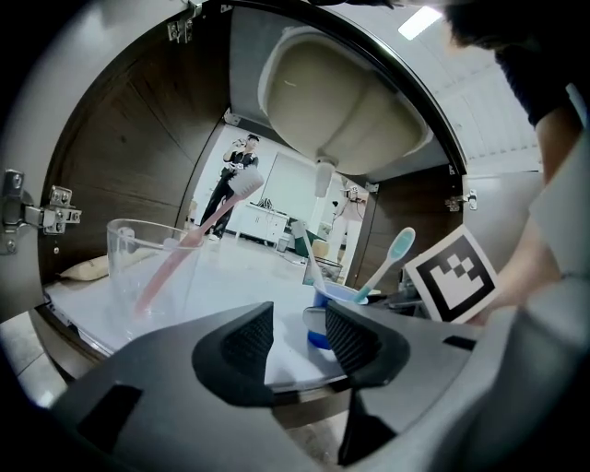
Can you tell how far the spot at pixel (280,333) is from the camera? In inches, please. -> About 6.5 in.
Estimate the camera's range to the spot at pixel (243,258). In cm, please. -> Close to 140.0 cm.
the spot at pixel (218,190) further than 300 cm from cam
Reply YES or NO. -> NO.
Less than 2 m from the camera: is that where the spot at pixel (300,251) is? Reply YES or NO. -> NO.
